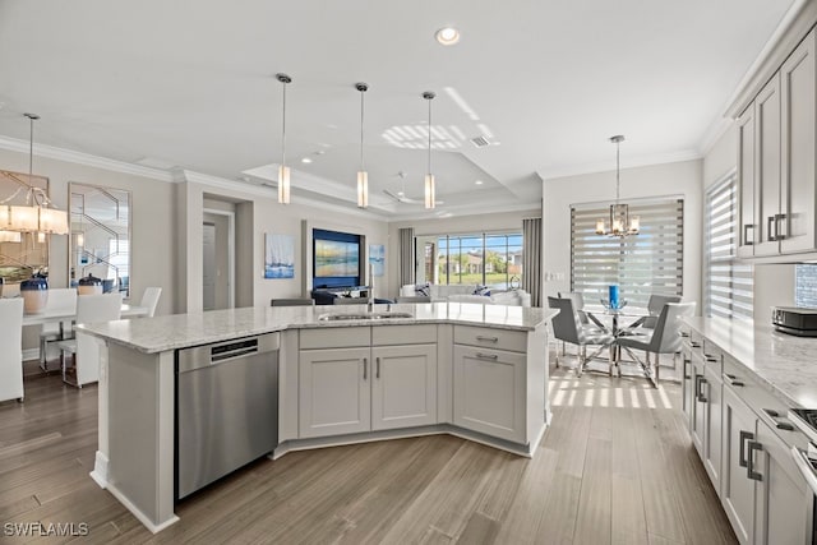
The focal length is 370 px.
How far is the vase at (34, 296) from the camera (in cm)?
357.2
